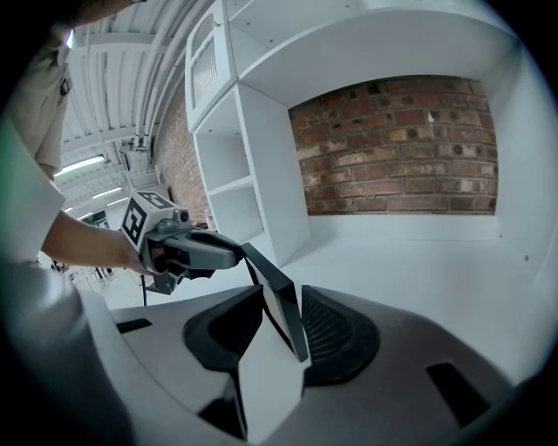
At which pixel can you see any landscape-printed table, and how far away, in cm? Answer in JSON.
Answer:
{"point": null, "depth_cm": null}
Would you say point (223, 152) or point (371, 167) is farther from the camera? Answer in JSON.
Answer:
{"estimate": "point (223, 152)"}
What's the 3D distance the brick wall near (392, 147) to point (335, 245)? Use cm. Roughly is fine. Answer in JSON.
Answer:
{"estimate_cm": 40}
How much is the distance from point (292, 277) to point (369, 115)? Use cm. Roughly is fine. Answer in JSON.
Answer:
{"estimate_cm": 58}
